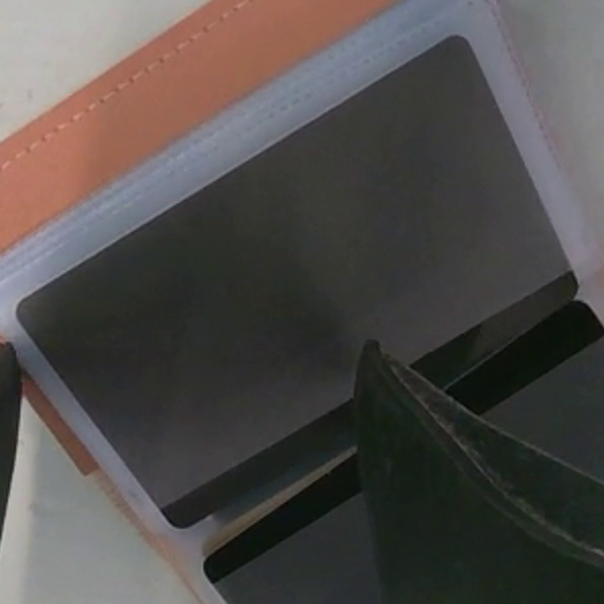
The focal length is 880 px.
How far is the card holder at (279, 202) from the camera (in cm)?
15.2
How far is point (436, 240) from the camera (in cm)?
14.7
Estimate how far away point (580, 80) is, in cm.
15.9
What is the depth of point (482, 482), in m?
0.09
